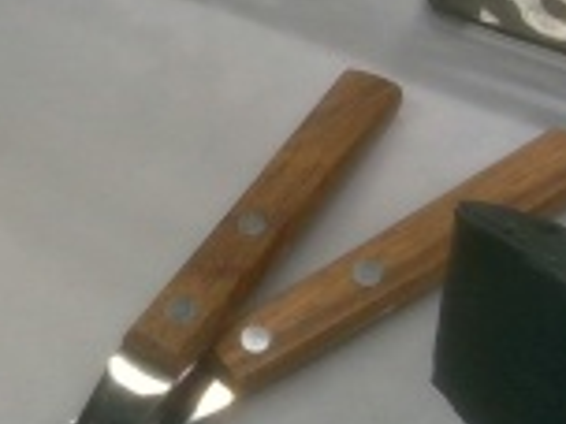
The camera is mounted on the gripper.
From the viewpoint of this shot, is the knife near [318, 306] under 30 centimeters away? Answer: Yes.
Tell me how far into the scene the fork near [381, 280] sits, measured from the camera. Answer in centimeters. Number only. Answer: 17.4
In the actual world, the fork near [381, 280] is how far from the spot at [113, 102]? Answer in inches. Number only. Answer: 3.5
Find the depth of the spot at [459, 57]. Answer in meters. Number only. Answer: 0.228
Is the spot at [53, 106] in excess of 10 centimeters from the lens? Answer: Yes.
